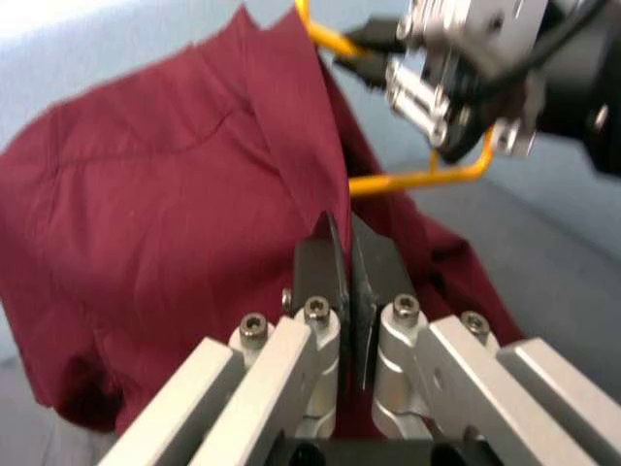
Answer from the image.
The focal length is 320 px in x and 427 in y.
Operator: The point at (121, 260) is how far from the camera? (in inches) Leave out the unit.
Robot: 6.8
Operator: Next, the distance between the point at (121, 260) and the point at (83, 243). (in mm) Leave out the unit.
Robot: 26
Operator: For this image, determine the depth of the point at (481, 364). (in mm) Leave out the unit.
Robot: 67
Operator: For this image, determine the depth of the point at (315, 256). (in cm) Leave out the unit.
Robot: 11.0
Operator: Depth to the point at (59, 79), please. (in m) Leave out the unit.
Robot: 0.453
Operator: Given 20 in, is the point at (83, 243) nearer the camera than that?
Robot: Yes
